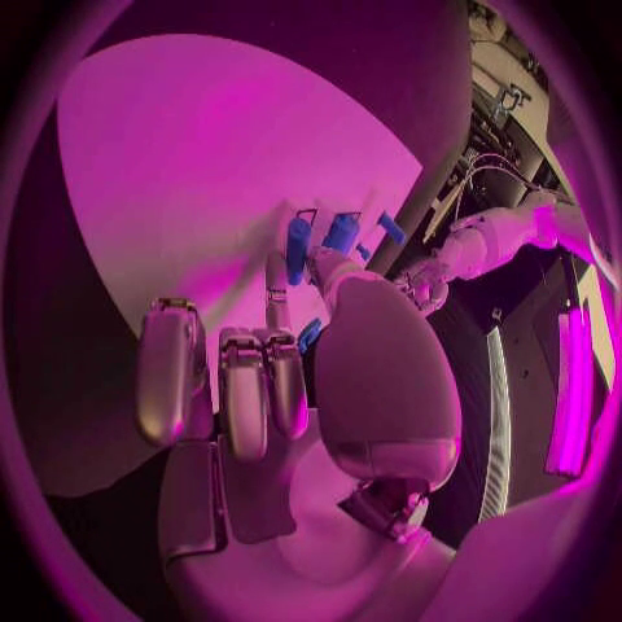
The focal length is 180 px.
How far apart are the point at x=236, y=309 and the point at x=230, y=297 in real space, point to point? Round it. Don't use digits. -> two centimetres
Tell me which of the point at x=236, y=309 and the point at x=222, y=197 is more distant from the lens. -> the point at x=236, y=309
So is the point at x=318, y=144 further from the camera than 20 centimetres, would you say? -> no
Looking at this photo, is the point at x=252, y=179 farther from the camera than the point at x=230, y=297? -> no
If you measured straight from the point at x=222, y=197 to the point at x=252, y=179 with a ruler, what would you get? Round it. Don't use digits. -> two centimetres
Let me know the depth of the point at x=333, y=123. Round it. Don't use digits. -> nine centimetres
